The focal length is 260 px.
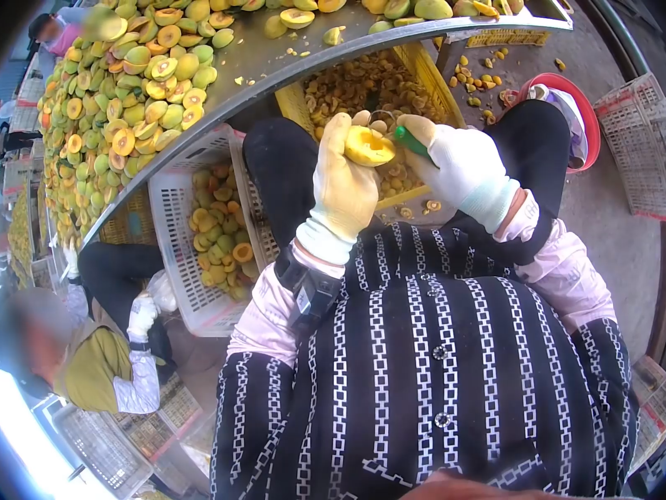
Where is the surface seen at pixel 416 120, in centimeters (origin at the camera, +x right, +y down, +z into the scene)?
(8.1, -12.9, 22.0)

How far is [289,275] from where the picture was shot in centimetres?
26.2

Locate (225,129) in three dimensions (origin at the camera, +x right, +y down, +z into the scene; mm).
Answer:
(-257, -284, 518)

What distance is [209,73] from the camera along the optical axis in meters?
0.385

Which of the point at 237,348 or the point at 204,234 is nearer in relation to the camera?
the point at 237,348

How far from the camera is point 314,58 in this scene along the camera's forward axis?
305 mm

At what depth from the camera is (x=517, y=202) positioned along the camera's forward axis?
0.193 m

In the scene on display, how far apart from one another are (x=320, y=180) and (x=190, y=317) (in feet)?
2.251

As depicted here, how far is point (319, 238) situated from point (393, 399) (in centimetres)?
16.0

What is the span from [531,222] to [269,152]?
34.4 centimetres

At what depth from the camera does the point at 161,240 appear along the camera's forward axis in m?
0.648

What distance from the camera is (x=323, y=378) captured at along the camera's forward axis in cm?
18.7

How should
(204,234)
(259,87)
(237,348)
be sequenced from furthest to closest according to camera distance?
(204,234)
(259,87)
(237,348)

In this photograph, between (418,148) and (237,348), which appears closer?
(418,148)

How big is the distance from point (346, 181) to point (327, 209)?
0.032 metres

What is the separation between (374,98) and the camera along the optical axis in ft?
2.025

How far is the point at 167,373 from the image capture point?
677 millimetres

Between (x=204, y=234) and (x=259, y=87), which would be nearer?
(x=259, y=87)

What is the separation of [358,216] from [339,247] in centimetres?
3.7

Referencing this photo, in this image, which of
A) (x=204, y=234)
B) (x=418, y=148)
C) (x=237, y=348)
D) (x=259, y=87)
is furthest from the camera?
(x=204, y=234)

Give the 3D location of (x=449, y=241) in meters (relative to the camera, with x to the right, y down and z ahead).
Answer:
(0.162, -0.013, 0.330)

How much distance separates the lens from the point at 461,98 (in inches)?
25.07

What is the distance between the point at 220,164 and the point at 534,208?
80.5cm
